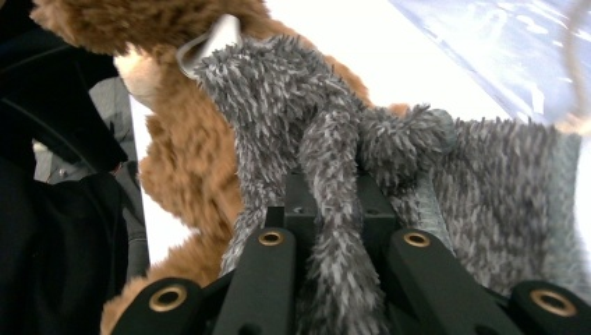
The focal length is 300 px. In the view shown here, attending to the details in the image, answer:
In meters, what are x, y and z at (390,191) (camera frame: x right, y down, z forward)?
(0.031, 0.008, 0.098)

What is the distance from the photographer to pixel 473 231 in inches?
3.77

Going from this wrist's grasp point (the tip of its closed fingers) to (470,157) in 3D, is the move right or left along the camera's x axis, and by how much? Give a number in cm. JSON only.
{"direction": "right", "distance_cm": 4.7}

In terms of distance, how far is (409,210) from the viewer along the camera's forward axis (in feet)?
0.309

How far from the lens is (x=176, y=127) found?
184mm

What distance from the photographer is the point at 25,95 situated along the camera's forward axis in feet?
1.366

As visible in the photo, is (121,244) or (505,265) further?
(121,244)

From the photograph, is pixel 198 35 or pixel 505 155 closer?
pixel 505 155

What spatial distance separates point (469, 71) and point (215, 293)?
0.258 metres

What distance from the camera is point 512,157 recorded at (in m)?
0.093

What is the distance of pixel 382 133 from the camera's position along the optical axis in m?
0.095

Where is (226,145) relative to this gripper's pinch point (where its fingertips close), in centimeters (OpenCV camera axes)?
(-4.7, -1.8, 5.4)

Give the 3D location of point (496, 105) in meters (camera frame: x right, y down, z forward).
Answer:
(0.146, -0.045, 0.218)

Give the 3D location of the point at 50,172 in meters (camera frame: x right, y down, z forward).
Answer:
(-1.089, 0.023, 1.338)

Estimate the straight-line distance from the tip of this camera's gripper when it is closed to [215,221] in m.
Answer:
0.076

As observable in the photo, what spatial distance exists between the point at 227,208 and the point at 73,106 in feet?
1.476

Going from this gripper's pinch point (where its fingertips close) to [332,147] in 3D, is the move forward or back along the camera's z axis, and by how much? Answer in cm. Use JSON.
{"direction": "back", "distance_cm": 2.4}

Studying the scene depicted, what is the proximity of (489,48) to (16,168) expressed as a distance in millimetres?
486

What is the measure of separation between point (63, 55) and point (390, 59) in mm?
405

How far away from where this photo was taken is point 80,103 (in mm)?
468

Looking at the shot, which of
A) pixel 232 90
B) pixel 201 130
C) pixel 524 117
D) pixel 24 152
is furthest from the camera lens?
pixel 24 152

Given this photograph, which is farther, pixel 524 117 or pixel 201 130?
pixel 524 117

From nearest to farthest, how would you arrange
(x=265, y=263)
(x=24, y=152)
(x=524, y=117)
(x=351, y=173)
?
(x=265, y=263)
(x=351, y=173)
(x=524, y=117)
(x=24, y=152)

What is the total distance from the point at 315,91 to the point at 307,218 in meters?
0.048

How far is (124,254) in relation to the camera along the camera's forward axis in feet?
1.076

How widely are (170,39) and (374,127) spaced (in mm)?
145

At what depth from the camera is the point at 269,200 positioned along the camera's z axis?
10.5cm
